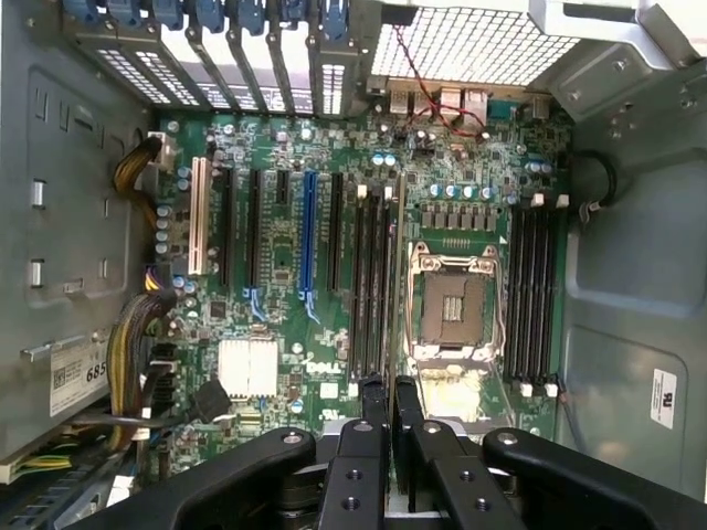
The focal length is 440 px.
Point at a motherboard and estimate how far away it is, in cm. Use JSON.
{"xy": [333, 253], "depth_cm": 33.3}
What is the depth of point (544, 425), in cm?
35.0
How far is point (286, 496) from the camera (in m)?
0.10
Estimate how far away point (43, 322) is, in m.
0.21
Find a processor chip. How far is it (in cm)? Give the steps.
Pixel: (453, 303)
Edges: (451, 346), (455, 274)
Size in the image = √((455 − 451)² + (346 − 274)²) = 72 px
Real size ≈ 5.6 cm
Distance from the camera = focal length × real size / size in the image = 440 × 5.6 / 72 = 34.2 cm
